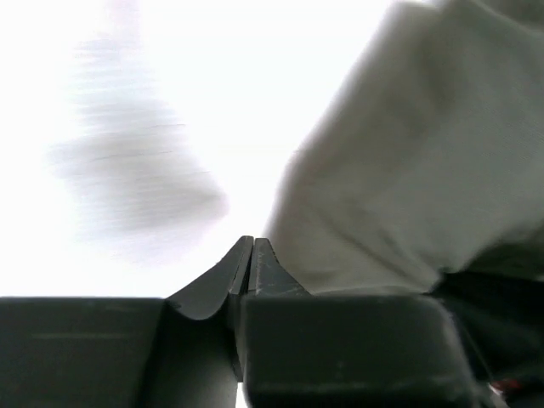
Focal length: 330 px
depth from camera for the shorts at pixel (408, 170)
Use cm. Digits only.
19.5
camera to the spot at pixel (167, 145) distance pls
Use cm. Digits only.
15.3
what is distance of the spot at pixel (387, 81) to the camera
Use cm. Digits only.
16.4
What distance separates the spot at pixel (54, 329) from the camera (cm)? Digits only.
3.2
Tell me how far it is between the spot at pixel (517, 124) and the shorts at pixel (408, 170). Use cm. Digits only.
6.5
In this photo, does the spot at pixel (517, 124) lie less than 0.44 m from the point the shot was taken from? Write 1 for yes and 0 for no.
1
